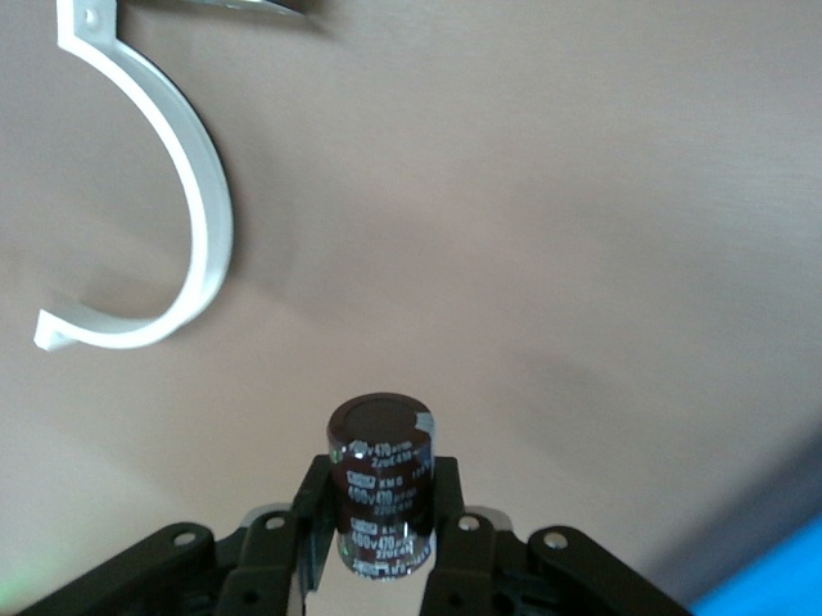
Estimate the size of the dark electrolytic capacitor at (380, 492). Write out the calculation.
True size ≈ 5.3 cm
Endpoints: (380, 393), (380, 579)
Apparent size = 579 - 393 = 186 px
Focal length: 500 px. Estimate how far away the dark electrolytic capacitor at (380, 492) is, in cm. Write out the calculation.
Depth = focal length · true size / apparent size = 500 · 5.3 / 186 = 14.2 cm
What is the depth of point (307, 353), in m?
0.28
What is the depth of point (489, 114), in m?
0.21
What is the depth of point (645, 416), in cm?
25.2
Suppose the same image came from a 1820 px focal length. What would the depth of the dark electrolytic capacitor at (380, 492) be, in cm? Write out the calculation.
Depth = focal length · true size / apparent size = 1820 · 5.3 / 186 = 51.9 cm
